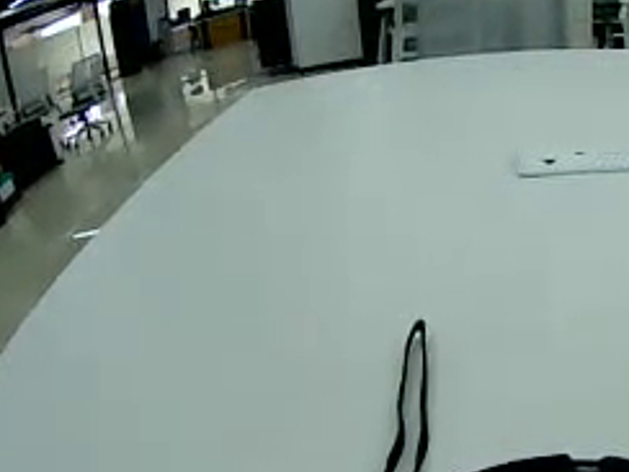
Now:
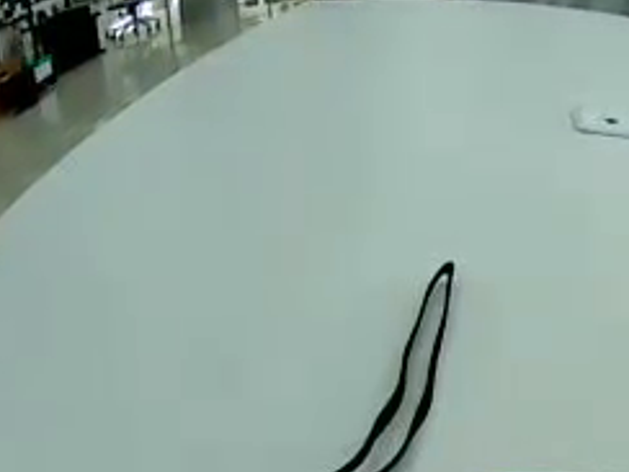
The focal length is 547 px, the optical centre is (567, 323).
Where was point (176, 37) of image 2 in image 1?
[129, 137]
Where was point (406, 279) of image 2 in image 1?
[384, 345]
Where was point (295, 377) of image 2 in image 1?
[309, 440]
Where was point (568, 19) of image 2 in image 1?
[501, 63]
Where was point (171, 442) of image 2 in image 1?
out of view
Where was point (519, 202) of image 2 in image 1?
[478, 253]
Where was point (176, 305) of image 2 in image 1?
[193, 397]
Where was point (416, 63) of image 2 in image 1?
[365, 136]
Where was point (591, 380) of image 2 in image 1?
[562, 398]
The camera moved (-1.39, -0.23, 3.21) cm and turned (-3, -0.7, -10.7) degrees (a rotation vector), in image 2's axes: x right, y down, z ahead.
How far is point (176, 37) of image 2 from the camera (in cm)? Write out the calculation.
In image 1: (129, 137)
Lens distortion: too large to triangulate
Estimated depth: about 296.7 cm
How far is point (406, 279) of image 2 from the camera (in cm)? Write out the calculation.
In image 1: (384, 345)
Lens distortion: too large to triangulate
Estimated depth: about 24.1 cm
